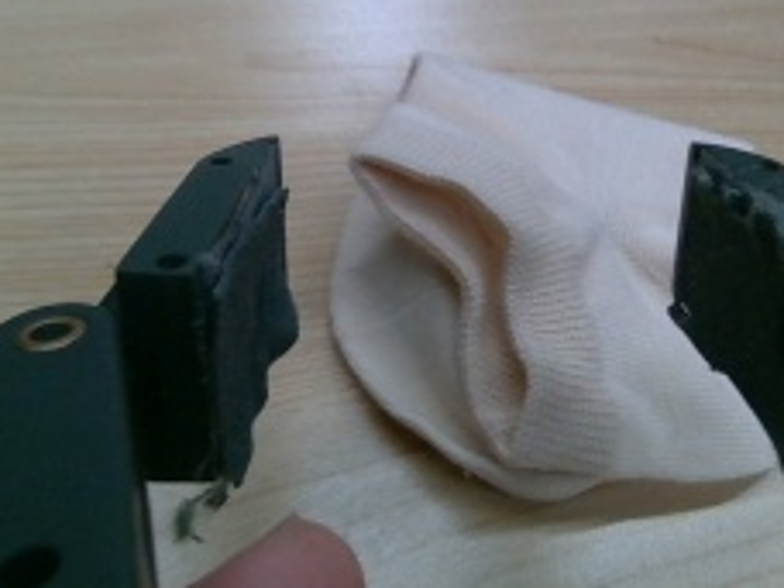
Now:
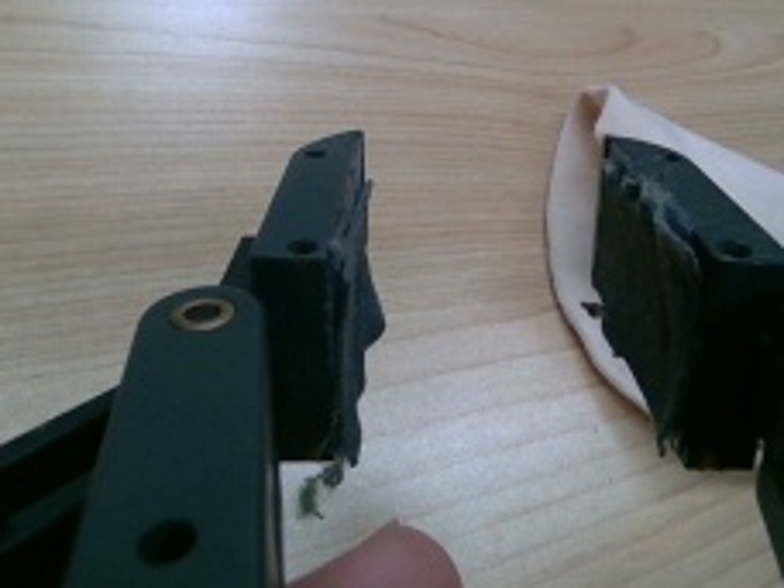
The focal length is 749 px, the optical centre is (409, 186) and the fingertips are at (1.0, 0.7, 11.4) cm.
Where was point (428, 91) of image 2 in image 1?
[712, 108]
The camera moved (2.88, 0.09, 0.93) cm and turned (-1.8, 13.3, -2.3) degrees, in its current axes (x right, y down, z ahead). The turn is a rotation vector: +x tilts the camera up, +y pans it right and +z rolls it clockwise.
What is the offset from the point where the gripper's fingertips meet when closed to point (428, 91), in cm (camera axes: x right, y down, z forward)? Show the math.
Same point in image 1: (712, 108)
Lens distortion: small
Corrected for the turn = (712, 108) rotated by (1.8, -13.3, 2.3) degrees = (528, 98)
Parallax in x = 528 − 428 = 100 px
Pixels from centre = 528 − 409 = 119 px
Depth = (focal length × move right − pixels from centre × move ahead) ÷ parallax = (749 × 2.88 − 119 × 0.93) ÷ 100 = (2157.12 − 110.67) ÷ 100 = 2046.45 ÷ 100 = 20.5 cm
Right of the camera = (x − centre x) × depth ÷ focal length = (428 − 409) × 20.5 ÷ 749 = 0.5 cm
Down from the camera = (y − centre y) × depth ÷ focal length = (91 − 186) × 20.5 ÷ 749 = -2.6 cm
From the fingertips = (right, down, depth) − fingertips = (0.5, -2.6, 20.5) − (1.0, 0.7, 11.4) = (-0.5, -3.3, 9.1) cm
Between the fingers? no
